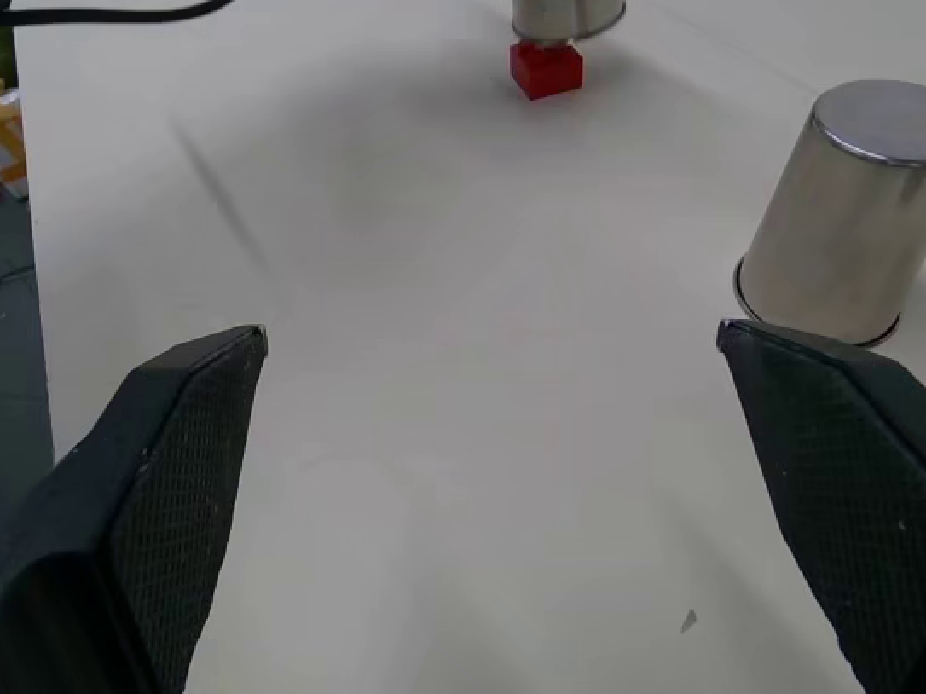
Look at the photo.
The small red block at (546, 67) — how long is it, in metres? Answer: Around 0.039 m
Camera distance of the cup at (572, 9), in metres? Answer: Around 0.344 m
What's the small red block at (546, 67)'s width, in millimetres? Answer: Around 28 mm
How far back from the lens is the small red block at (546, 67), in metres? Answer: Around 0.360 m
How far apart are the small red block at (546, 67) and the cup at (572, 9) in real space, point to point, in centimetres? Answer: Around 3.1 cm
